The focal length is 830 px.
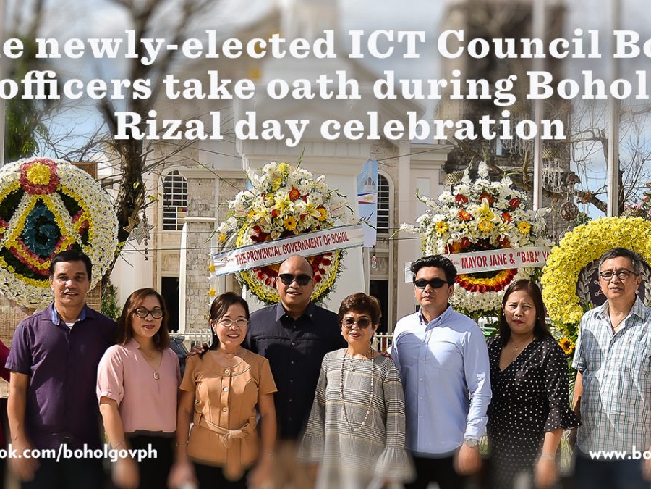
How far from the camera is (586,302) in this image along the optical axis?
5.81m

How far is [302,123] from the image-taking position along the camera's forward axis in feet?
26.5

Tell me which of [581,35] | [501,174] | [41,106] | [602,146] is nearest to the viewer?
[581,35]

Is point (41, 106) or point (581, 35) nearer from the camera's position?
point (581, 35)

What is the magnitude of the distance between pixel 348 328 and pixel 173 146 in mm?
13170

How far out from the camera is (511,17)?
1672 cm

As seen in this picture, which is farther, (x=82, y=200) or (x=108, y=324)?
(x=82, y=200)

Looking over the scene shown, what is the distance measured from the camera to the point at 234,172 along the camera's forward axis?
18368 millimetres

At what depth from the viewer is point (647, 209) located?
43.7 feet

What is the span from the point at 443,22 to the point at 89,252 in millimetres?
7341

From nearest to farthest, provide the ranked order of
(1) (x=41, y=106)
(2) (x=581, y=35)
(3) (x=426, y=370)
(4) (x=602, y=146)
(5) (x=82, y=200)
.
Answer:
(3) (x=426, y=370)
(5) (x=82, y=200)
(2) (x=581, y=35)
(1) (x=41, y=106)
(4) (x=602, y=146)

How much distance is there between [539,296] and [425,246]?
279 cm

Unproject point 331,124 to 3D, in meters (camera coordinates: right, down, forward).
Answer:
(0.06, -1.19, 8.23)

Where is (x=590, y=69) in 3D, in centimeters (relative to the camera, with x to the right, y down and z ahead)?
(344, -227, 1073)

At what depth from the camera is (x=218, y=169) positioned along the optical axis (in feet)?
60.7

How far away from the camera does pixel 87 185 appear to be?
647 centimetres

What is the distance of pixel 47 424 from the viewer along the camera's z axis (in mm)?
4147

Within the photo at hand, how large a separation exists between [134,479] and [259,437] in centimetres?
64

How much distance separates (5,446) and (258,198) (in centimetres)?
293

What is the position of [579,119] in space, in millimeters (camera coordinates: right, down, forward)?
(4701, -2314, 15268)

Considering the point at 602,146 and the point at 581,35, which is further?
the point at 602,146

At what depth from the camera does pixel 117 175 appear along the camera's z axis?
42.9 ft

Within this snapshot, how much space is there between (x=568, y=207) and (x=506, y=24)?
4.43m
